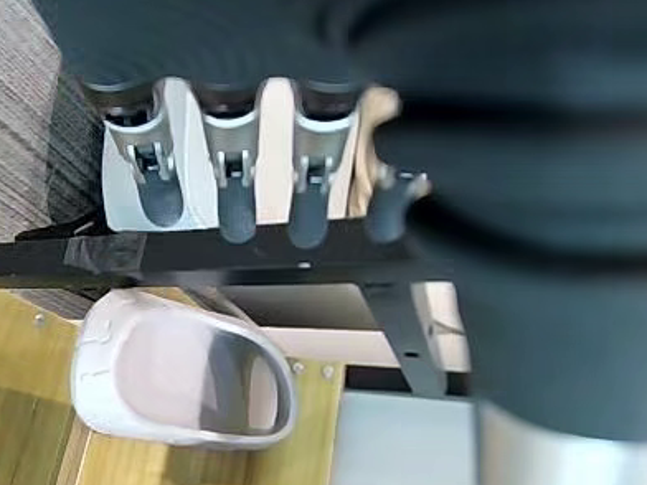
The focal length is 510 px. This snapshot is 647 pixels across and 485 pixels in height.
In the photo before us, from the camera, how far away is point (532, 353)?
74 millimetres

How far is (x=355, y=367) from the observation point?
1.485ft

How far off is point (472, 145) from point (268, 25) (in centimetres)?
3.1

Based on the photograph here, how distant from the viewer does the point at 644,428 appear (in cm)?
7.4

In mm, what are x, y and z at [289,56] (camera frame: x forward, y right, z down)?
(76, -5, -26)

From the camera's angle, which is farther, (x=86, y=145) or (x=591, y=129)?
(x=86, y=145)

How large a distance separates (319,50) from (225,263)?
0.178 meters

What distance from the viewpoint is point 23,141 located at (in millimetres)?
729

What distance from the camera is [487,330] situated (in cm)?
7.8

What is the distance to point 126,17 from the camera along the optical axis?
0.074 metres

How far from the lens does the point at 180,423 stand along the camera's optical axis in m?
0.299

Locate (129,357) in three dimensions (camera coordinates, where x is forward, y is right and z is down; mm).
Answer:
(262, -104, 61)

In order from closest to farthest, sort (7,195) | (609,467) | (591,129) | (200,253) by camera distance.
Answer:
(591,129) < (609,467) < (200,253) < (7,195)

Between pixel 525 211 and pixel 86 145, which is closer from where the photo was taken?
pixel 525 211

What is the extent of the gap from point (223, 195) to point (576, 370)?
12.0cm

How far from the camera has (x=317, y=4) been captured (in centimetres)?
6.5

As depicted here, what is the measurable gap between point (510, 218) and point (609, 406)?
34mm

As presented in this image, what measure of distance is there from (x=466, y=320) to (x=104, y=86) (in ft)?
0.242

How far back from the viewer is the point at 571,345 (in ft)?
0.229

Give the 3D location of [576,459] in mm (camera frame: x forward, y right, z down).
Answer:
(81, 42, 36)

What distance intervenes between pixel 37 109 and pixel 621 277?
0.844 metres

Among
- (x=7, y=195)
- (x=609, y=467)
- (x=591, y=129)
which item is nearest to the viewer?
(x=591, y=129)

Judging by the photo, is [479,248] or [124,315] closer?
[479,248]
